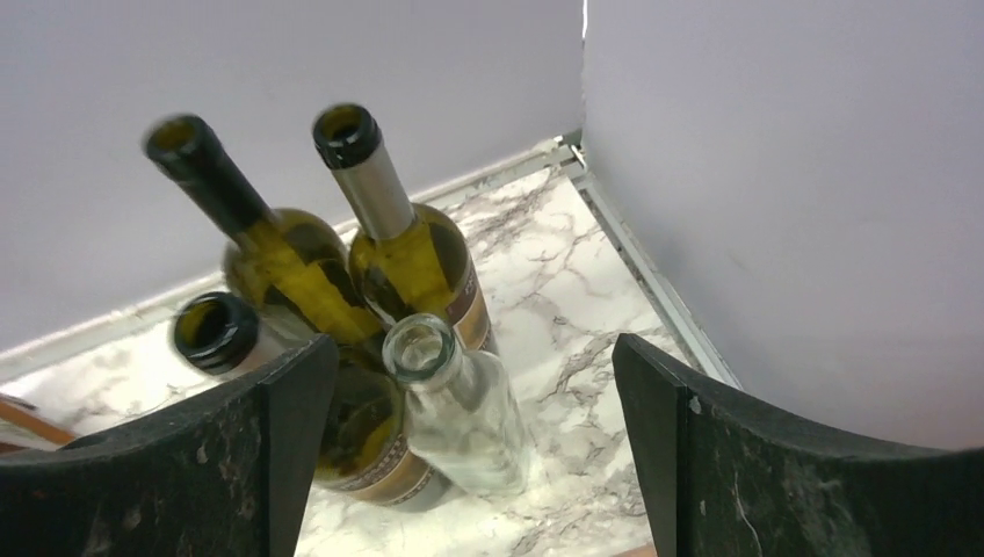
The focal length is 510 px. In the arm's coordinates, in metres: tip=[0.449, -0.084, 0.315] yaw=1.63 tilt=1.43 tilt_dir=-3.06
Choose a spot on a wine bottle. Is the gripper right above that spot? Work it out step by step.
Wine bottle: pixel (223, 339)
Spot straight below the gripper: (536, 501)
Error right in the image ≈ -0.090 m
Error up in the image ≈ 0.011 m
Image right, in the arm's axes = (cos(yaw), sin(yaw)) = (cos(1.63), sin(1.63)) = (-0.059, 0.998)
Image up, in the arm's axes = (-sin(yaw), cos(yaw)) = (-0.998, -0.059)
Move = error right × image right + error up × image up = -0.090 × (-0.059, 0.998) + 0.011 × (-0.998, -0.059) = (-0.006, -0.090) m
Target = tip + move = (0.449, -0.084) + (-0.006, -0.090) = (0.443, -0.174) m
Distance to move = √((-0.006)² + (-0.090)²) = 0.090 m
Lined up (within 0.02 m)? 0.090 ≥ 0.02, so no
